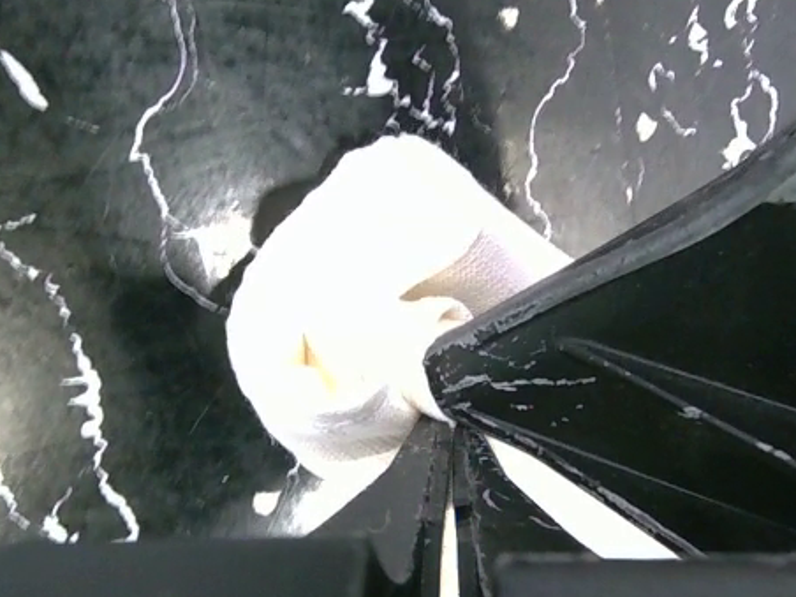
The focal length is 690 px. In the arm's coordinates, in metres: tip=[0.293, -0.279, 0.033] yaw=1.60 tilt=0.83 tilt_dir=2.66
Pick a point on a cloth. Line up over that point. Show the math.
Cloth: at (398, 250)
Where the gripper would land: (456, 435)
Error right in the image ≈ -0.011 m
Error up in the image ≈ 0.039 m
Image right, in the arm's axes = (cos(yaw), sin(yaw)) = (cos(1.60), sin(1.60)) = (-0.029, 1.000)
Image up, in the arm's axes = (-sin(yaw), cos(yaw)) = (-1.000, -0.029)
Move = error right * image right + error up * image up = -0.011 * (-0.029, 1.000) + 0.039 * (-1.000, -0.029) = (-0.039, -0.012) m
Target = tip + move = (0.293, -0.279) + (-0.039, -0.012) = (0.254, -0.291) m
Length of the move = sqrt((-0.039)^2 + (-0.012)^2) = 0.041 m
Lined up already (within 0.02 m)? 0.041 >= 0.02, so no
